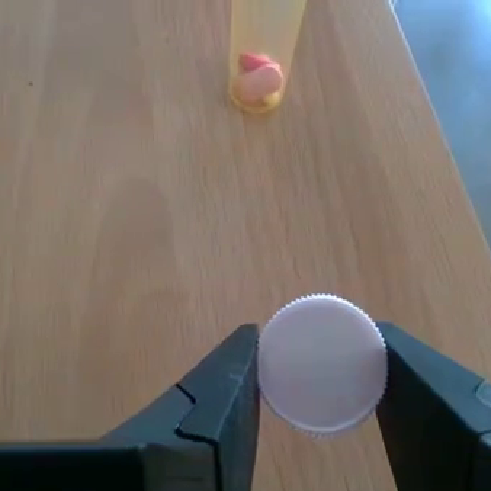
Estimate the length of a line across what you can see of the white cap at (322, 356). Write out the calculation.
True size ≈ 2.7 cm
Edge pixels: (322, 294), (322, 433)
Size in the image = 433 - 294 = 139 px
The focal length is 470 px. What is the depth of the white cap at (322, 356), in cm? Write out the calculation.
Depth = focal length × true size / size in the image = 470 × 2.7 / 139 = 9.1 cm
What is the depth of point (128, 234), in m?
0.162
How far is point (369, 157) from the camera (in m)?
0.187
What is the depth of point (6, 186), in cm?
16.1
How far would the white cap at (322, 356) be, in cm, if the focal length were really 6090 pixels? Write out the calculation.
Depth = focal length × true size / size in the image = 6090 × 2.7 / 139 = 118.3 cm
